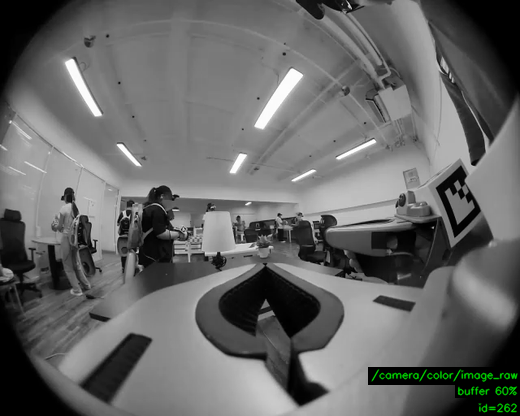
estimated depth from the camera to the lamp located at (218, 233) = 0.5 m
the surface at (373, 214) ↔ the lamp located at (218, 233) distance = 5.0 m
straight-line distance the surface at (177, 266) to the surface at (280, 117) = 3.4 m
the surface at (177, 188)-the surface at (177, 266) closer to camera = The surface at (177, 266)
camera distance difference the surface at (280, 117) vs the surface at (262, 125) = 0.6 m
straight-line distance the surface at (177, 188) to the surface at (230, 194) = 2.0 m
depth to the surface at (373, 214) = 3.4 m
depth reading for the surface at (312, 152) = 3.8 m
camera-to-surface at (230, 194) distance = 4.9 m
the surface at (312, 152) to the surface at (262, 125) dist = 2.6 m
